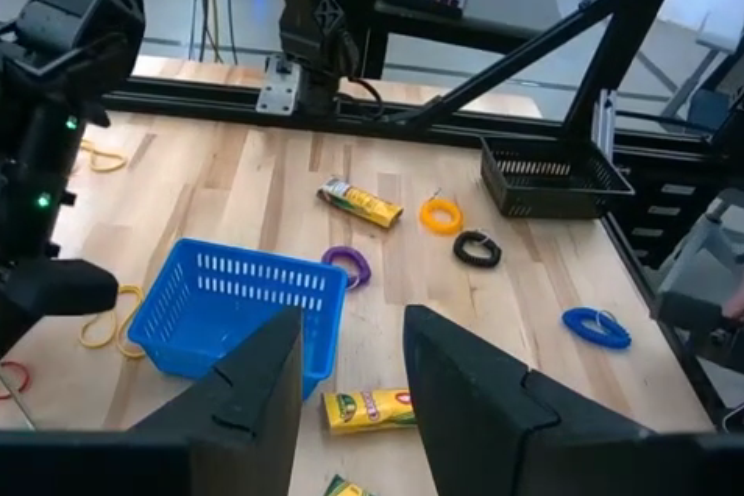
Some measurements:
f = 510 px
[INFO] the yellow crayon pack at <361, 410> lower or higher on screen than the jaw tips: lower
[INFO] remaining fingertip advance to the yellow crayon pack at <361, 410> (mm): 215
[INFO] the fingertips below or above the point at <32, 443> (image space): above
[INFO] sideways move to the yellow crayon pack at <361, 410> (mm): 26 right
